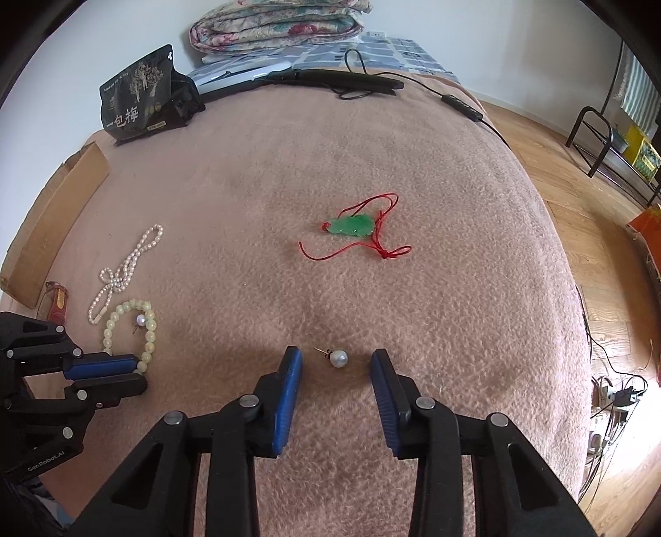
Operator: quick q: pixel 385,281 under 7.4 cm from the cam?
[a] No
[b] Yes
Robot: [a] No
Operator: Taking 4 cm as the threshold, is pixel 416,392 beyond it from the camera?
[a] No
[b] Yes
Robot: [b] Yes
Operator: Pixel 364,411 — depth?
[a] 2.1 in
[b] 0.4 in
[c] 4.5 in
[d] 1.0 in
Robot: [c] 4.5 in
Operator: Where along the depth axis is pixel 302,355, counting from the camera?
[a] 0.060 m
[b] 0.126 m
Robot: [b] 0.126 m
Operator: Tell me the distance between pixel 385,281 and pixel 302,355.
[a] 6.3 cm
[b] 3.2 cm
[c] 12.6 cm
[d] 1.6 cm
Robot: [a] 6.3 cm
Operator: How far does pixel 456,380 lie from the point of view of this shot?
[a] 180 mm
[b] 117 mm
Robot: [b] 117 mm
